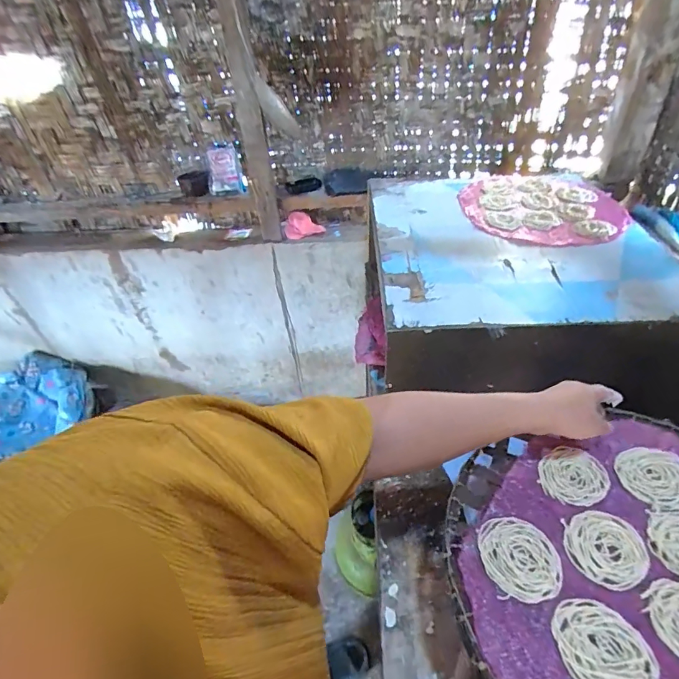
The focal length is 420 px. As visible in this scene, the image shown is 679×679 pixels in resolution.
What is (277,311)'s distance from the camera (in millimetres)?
1474

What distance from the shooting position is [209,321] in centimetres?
149.5

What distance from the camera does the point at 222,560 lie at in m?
0.237

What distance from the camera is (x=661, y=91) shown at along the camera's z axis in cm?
102.1

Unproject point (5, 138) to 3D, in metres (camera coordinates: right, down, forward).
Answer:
(-0.984, -0.593, 1.236)

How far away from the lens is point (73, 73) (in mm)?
1104

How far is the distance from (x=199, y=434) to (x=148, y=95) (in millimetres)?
1243

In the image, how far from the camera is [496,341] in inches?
24.87

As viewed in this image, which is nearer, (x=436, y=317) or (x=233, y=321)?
(x=436, y=317)

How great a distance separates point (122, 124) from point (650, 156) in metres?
1.464

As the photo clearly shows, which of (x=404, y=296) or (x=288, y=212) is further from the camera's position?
(x=288, y=212)

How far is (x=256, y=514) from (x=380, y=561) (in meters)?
0.446

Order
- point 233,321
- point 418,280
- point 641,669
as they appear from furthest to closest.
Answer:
point 233,321 > point 418,280 > point 641,669

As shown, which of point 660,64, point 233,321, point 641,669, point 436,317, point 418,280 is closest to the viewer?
point 641,669

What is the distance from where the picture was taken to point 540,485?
0.468 m

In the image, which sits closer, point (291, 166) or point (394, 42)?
point (394, 42)

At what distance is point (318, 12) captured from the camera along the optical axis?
1.039m

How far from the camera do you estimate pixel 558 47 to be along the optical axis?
107.9 cm

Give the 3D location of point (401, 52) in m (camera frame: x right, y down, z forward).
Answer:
(0.165, -0.765, 1.117)

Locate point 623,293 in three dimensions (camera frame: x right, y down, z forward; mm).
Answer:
(453, -74, 669)

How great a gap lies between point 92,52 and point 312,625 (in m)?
1.376

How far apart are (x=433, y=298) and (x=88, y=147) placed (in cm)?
117.5

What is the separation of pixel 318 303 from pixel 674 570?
1167 mm
